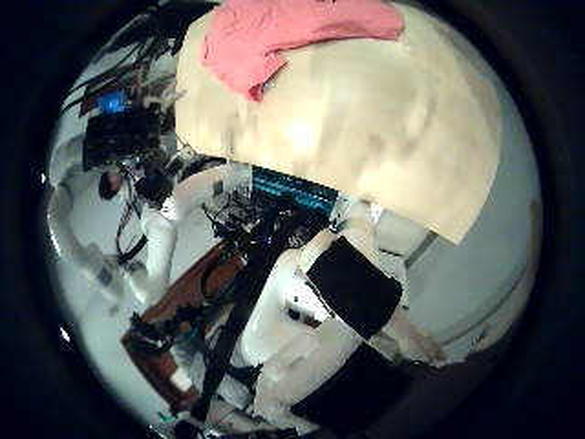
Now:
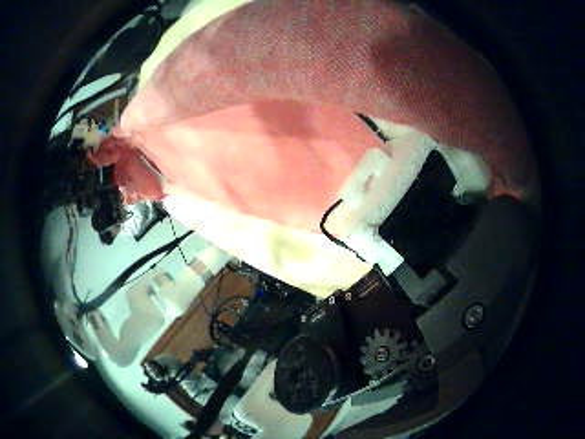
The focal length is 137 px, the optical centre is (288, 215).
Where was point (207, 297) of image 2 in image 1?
[201, 270]
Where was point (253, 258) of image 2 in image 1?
[271, 156]
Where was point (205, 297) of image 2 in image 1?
[199, 270]
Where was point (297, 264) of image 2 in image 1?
[317, 141]
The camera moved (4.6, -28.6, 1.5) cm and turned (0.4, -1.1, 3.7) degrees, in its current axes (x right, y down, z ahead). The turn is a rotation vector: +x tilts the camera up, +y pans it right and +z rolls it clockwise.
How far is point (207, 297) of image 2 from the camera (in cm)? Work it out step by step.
Same point in image 1: (201, 270)
Lens distortion: too large to triangulate
Estimated depth ≈ 141.0 cm
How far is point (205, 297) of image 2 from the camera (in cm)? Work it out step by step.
Same point in image 1: (199, 270)
Lens distortion: too large to triangulate
Estimated depth ≈ 140.3 cm
